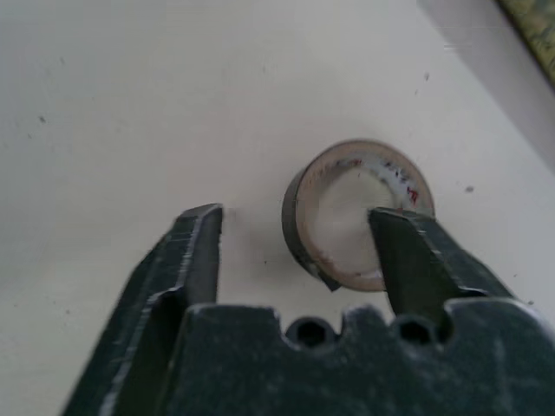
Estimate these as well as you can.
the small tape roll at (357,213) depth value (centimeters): 12.4
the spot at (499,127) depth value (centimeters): 15.9
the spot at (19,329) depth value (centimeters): 10.0
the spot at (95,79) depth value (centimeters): 11.6
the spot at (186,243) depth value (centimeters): 7.6
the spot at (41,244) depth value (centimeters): 10.4
